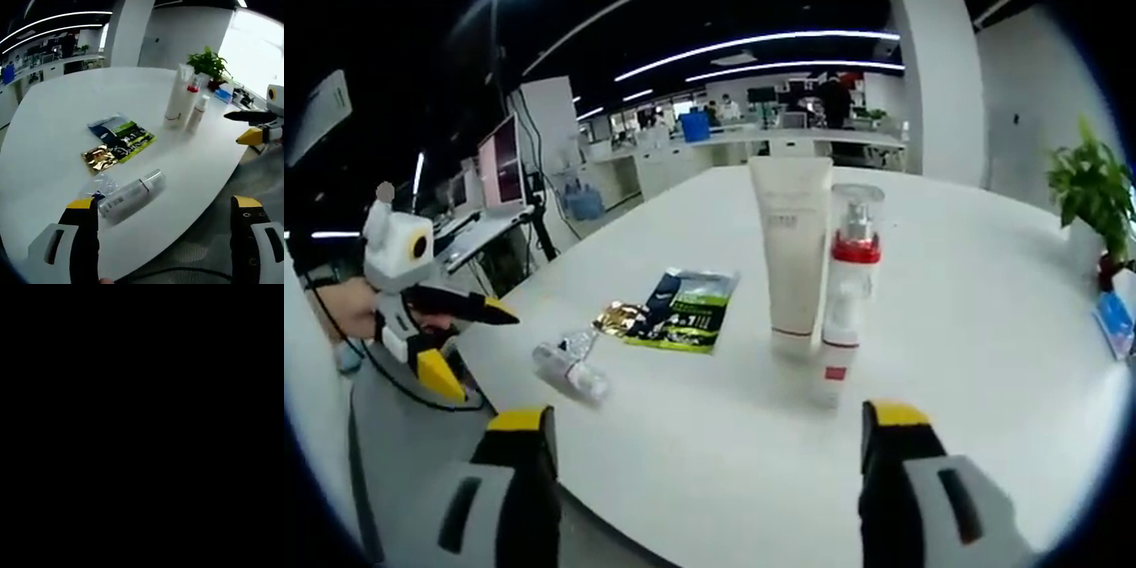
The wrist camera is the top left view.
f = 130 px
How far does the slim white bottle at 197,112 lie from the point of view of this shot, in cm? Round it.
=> It's about 31 centimeters away.
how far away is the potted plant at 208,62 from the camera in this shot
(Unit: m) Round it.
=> It's roughly 0.78 meters from the lens.
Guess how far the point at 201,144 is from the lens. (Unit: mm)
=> Maybe 326 millimeters.
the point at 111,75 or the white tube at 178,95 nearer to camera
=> The white tube at 178,95, I think.
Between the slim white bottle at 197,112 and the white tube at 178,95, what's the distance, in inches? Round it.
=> Straight line: 3 inches.
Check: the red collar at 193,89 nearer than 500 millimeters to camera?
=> yes
